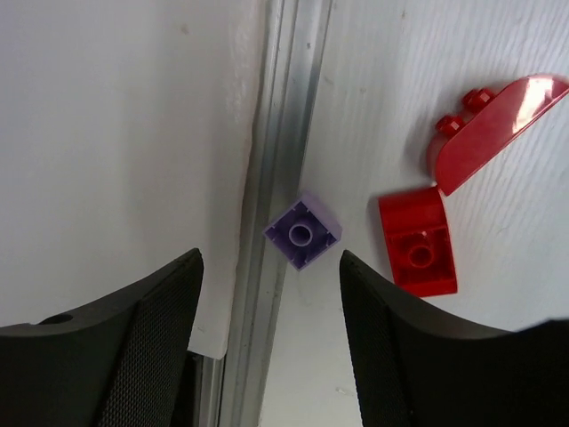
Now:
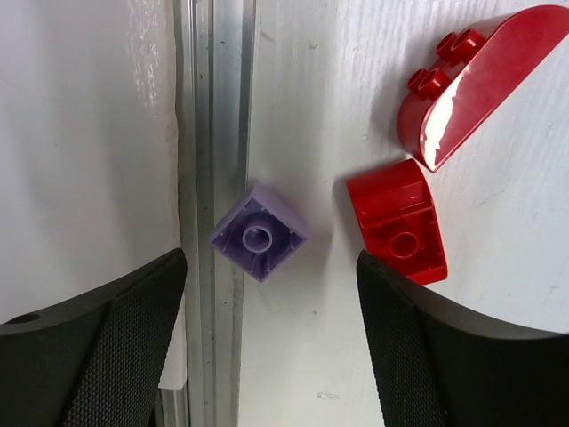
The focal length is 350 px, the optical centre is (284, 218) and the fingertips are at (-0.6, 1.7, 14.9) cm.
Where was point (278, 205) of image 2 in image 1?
[320, 210]
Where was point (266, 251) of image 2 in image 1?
[306, 246]
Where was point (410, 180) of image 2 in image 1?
[429, 202]
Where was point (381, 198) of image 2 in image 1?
[404, 215]
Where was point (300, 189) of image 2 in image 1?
[340, 201]
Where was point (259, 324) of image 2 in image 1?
[293, 313]
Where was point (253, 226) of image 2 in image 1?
[298, 224]
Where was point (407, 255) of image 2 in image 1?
[422, 266]
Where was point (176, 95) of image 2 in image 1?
[254, 118]
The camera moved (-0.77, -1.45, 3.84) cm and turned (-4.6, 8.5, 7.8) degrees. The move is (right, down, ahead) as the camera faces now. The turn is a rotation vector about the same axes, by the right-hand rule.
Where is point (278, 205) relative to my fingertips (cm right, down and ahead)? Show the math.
Same point in image 1: (320, 210)
Lens distortion: small
Without the rotation = (320, 210) rotated by (4.6, -8.5, -7.8) degrees = (265, 181)
Shift in y = 181 - 205 = -24 px
Pixels from centre = 181 - 218 = -37 px
Depth = (focal length * move down - pixels from centre * move ahead) / shift = (350 * (-1.45) - (-37) * 3.84) / (-24) = (-507.5 - (-142.08)) / (-24) = -365.42 / (-24) = 15.2 cm
Right of the camera = (x - centre x) * depth / focal length = (278 - 284) * 15.2 / 350 = -0.3 cm
Down from the camera = (y - centre y) * depth / focal length = (205 - 218) * 15.2 / 350 = -0.6 cm
Offset = (right, down, depth) - fingertips = (-0.3, -0.6, 15.2) - (-0.6, 1.7, 14.9) = (0.3, -2.3, 0.3) cm
Between the fingers? no
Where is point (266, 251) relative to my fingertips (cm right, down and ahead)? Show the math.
Same point in image 1: (306, 246)
Lens distortion: small
Without the rotation = (306, 246) rotated by (4.6, -8.5, -7.8) degrees = (256, 218)
Shift in y = 218 - 251 = -33 px
Pixels from centre = 218 - 218 = 0 px
Depth = (focal length * move down - pixels from centre * move ahead) / shift = (350 * (-1.45) - 0 * 3.84) / (-33) = (-507.5 - 0) / (-33) = -507.5 / (-33) = 15.4 cm
Right of the camera = (x - centre x) * depth / focal length = (266 - 284) * 15.4 / 350 = -0.8 cm
Down from the camera = (y - centre y) * depth / focal length = (251 - 218) * 15.4 / 350 = 1.5 cm
Offset = (right, down, depth) - fingertips = (-0.8, 1.5, 15.4) - (-0.6, 1.7, 14.9) = (-0.2, -0.2, 0.5) cm
Between the fingers? yes
